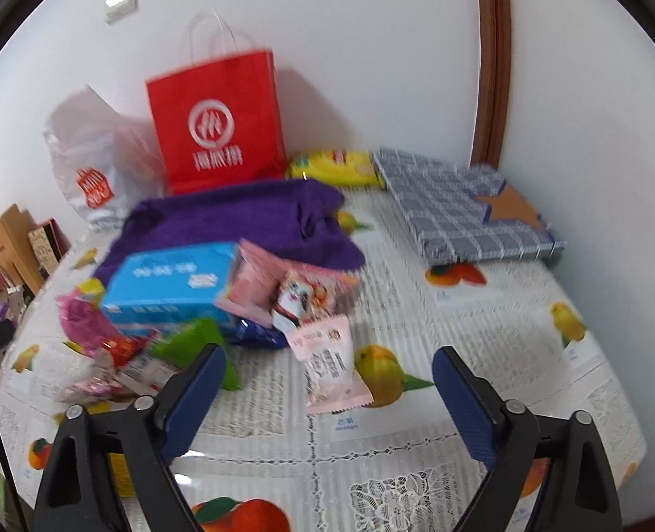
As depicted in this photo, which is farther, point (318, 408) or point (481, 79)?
point (481, 79)

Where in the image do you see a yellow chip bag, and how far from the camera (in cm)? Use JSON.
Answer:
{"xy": [336, 164], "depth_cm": 49.2}

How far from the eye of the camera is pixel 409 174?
1.537 feet

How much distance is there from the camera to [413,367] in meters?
0.219

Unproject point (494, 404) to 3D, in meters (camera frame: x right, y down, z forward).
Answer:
(0.051, 0.042, 0.064)

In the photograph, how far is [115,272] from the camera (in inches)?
11.39

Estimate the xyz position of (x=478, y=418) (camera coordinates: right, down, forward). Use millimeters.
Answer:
(45, 45, 64)

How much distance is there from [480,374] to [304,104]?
544 millimetres

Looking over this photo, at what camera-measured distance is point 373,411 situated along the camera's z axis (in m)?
0.190

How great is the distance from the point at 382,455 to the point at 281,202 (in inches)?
15.72

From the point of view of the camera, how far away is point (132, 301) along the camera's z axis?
0.714 feet

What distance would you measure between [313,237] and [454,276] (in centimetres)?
17.4

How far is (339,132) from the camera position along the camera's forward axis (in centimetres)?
53.5

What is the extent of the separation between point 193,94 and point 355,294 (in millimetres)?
413

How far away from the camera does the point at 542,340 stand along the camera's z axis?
21.6 centimetres

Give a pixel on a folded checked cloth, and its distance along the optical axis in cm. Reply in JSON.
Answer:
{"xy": [461, 209], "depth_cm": 39.3}

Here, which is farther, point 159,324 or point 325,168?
point 325,168

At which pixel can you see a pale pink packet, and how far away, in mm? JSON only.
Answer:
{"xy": [329, 361], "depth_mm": 200}

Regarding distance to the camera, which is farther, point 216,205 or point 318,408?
point 216,205

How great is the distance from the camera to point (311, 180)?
0.449m
